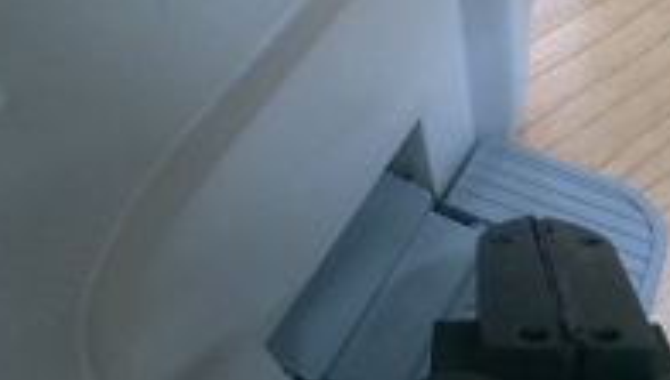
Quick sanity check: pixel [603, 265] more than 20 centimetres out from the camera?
No
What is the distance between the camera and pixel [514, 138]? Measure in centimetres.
14.0
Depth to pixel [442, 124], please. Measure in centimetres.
11.7
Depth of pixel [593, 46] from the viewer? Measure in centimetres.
15.3
